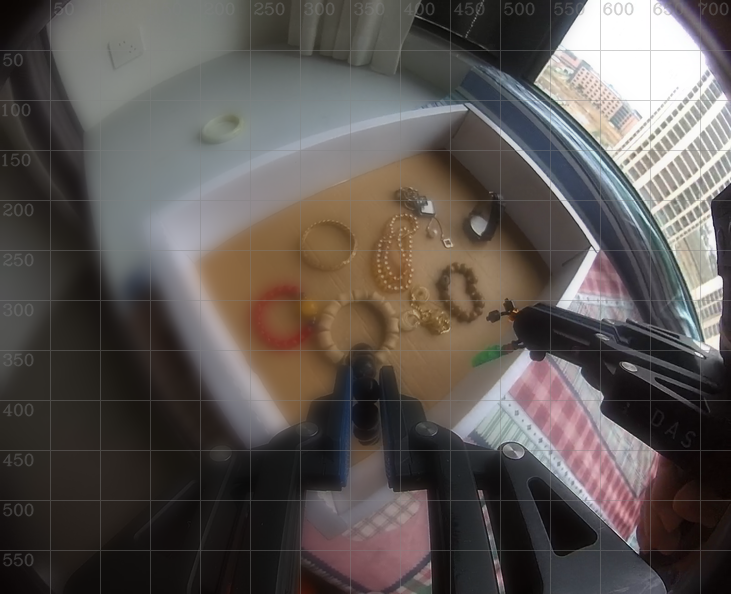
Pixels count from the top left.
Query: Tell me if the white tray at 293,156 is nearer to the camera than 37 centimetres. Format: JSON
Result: {"estimate": true}
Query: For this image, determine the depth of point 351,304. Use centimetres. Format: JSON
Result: {"estimate_cm": 30.4}
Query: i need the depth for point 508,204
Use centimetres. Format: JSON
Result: {"estimate_cm": 39.6}
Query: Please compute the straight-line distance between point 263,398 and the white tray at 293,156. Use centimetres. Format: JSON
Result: {"estimate_cm": 23.7}
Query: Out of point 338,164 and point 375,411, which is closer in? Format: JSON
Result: {"estimate": "point 375,411"}
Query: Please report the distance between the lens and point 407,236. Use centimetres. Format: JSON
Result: {"estimate_cm": 34.3}
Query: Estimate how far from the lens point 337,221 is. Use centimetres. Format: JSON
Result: {"estimate_cm": 32.8}
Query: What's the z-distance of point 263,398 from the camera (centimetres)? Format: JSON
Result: {"estimate_cm": 24.1}
